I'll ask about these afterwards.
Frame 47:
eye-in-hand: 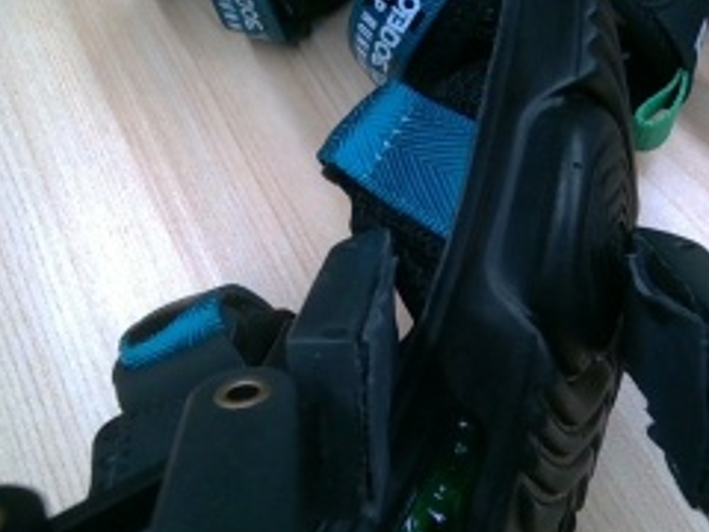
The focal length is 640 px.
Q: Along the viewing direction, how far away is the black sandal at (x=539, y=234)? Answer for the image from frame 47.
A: Roughly 8.1 centimeters from the viewpoint.
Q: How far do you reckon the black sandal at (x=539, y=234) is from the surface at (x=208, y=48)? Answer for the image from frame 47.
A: Looks like 15.8 centimeters.
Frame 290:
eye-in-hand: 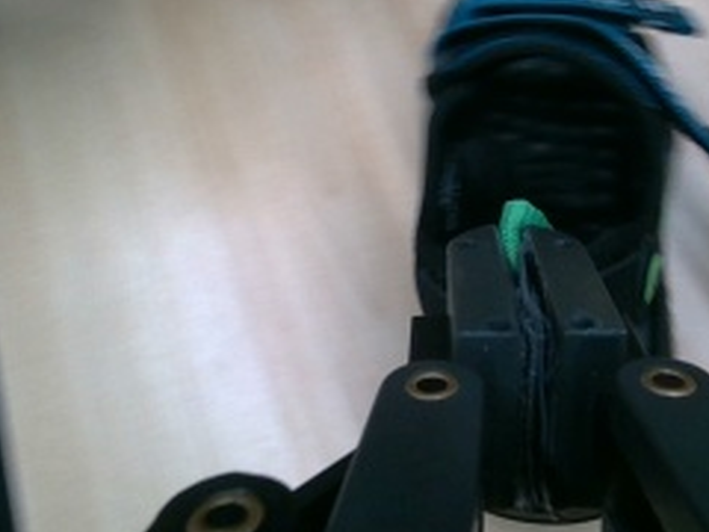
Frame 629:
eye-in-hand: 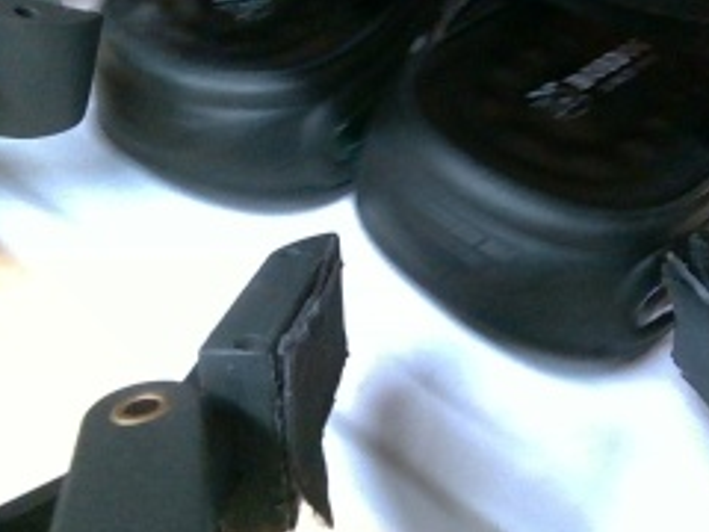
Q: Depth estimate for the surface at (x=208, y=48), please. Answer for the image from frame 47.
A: Approximately 20.7 centimeters.
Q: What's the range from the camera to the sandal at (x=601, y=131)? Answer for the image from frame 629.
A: Approximately 9.1 centimeters.
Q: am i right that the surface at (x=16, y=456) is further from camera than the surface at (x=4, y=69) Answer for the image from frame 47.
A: No.
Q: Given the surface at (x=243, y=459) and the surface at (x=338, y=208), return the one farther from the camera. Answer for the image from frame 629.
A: The surface at (x=338, y=208).
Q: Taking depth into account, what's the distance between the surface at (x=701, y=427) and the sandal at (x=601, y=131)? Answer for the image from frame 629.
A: 5.9 centimeters or so.
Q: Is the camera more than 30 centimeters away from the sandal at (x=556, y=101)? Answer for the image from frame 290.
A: No.
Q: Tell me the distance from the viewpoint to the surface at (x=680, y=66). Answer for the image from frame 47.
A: 14.4 centimeters.
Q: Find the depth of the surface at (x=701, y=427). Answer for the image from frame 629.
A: The depth is 11.0 centimeters.
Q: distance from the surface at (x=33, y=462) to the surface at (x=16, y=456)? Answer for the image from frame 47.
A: Close to 0.5 centimeters.
